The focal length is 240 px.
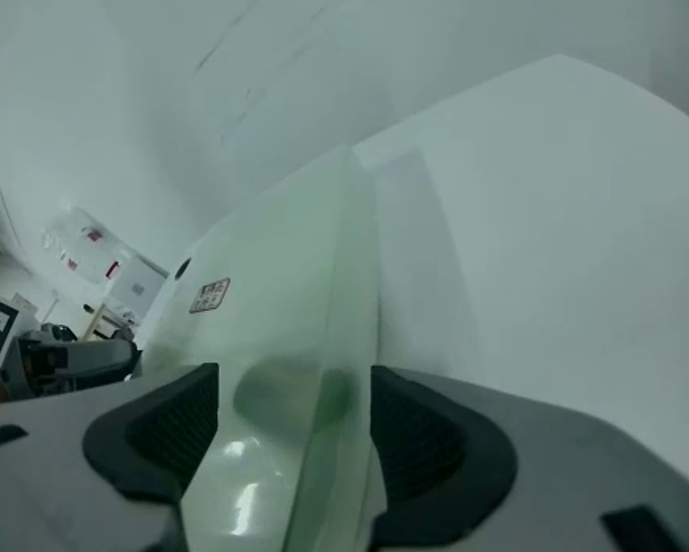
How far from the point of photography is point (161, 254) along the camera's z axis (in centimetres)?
101.2

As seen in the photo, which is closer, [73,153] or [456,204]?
[456,204]

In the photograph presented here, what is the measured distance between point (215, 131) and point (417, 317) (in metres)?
0.66

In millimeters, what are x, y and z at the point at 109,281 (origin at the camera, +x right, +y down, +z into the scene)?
(-1279, 72, 923)

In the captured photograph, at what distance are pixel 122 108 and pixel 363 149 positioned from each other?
2.419 feet

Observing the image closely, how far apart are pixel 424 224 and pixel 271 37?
501 millimetres

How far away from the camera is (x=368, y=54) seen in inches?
14.49

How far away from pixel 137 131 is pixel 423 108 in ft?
2.66

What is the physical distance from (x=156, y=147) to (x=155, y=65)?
0.26 metres

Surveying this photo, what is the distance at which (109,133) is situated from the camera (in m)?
0.45

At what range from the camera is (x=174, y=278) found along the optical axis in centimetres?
48.3

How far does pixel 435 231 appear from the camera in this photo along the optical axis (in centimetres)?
18.3

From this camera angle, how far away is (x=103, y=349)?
0.444 ft

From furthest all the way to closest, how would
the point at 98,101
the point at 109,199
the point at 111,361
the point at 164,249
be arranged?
the point at 164,249, the point at 109,199, the point at 98,101, the point at 111,361

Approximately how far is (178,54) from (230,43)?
143 millimetres

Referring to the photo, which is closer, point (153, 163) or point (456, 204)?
point (456, 204)

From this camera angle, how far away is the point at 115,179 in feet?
2.00

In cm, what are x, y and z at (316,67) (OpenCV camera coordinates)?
(-3.7, -43.4, 38.8)

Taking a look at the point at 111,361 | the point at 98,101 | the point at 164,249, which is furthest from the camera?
the point at 164,249

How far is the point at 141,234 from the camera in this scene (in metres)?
0.89

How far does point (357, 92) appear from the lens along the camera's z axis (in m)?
0.43

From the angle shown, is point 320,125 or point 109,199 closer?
point 320,125

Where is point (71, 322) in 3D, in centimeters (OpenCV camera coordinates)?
(-516.7, 114.3, 276.3)
